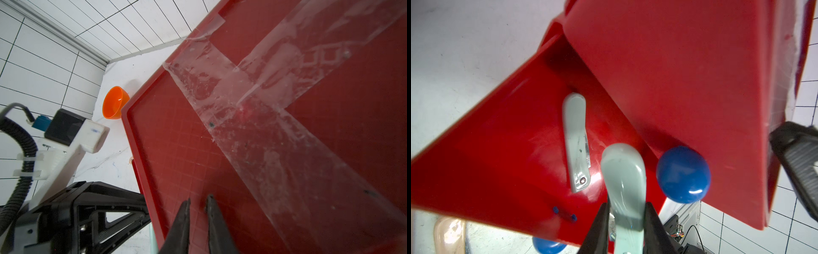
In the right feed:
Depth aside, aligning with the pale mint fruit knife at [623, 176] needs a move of 2 millimetres right and 30 millimetres up.
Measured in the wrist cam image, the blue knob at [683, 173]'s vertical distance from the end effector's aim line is 36 millimetres up.
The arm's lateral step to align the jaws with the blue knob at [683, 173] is 31 millimetres right.
